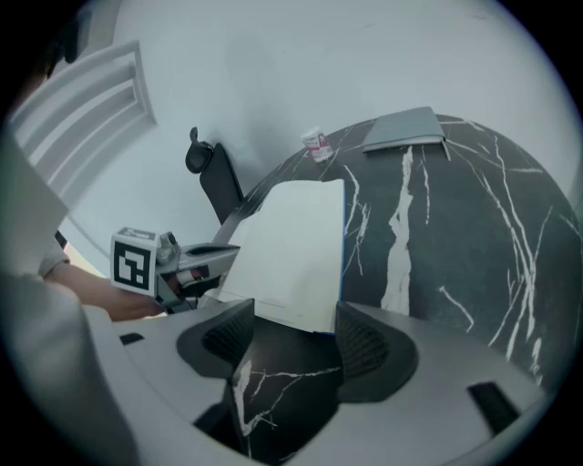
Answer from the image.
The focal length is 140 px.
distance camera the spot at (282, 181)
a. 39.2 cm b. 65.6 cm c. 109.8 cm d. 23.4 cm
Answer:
a. 39.2 cm
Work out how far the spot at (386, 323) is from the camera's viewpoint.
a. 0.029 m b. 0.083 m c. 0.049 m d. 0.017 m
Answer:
c. 0.049 m
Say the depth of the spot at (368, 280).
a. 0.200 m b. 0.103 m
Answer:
b. 0.103 m
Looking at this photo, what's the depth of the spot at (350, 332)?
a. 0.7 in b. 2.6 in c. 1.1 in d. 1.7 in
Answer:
b. 2.6 in
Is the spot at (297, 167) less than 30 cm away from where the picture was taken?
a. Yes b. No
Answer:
b. No
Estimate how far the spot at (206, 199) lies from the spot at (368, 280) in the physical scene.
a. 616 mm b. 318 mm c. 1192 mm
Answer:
c. 1192 mm
